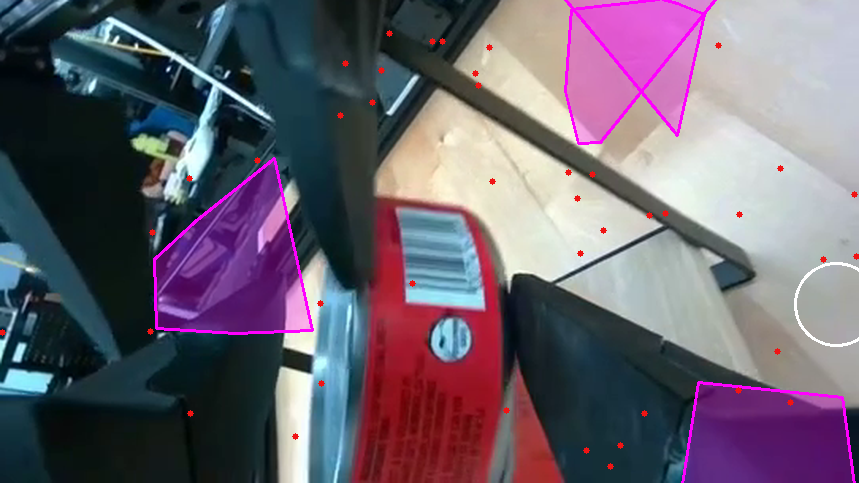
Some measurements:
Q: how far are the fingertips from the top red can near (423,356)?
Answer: 0.8 inches
